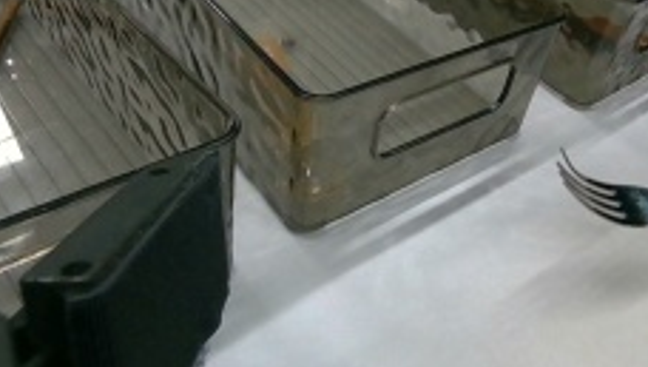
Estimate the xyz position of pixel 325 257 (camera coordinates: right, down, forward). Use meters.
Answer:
(0.002, 0.031, 0.266)

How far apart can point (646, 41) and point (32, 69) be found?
35.0 centimetres

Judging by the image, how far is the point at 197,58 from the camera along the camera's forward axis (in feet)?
0.959

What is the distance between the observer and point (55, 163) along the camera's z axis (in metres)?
0.288

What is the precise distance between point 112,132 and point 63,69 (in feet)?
0.188

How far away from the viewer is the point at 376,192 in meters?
0.283

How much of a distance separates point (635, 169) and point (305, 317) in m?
0.203

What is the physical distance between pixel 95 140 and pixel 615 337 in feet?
0.807

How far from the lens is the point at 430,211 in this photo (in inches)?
11.37

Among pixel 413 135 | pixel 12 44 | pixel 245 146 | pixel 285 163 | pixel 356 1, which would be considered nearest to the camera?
pixel 285 163

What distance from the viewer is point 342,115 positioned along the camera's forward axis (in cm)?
23.0

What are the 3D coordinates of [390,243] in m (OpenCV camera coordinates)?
(0.030, 0.026, 0.274)

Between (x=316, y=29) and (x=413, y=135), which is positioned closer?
(x=413, y=135)

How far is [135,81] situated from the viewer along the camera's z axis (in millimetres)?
266

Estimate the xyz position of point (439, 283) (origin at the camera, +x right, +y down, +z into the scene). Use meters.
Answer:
(0.049, 0.042, 0.261)

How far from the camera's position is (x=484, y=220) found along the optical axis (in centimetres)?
28.7

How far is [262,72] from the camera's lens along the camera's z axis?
238mm

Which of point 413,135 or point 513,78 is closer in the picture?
point 513,78

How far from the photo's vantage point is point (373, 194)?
28.4 centimetres

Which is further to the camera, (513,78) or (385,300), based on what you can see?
(513,78)

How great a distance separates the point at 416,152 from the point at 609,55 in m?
0.141

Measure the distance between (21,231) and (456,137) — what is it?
189mm

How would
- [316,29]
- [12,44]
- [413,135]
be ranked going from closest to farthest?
[413,135] < [12,44] < [316,29]
